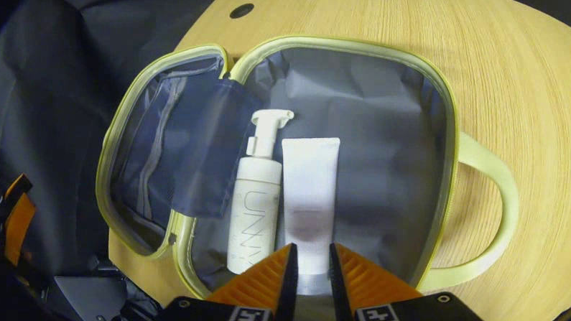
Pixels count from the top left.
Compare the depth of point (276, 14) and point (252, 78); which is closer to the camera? Point (252, 78).
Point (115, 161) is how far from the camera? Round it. 29 centimeters.
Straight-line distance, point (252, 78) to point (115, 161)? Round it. 26 centimeters.
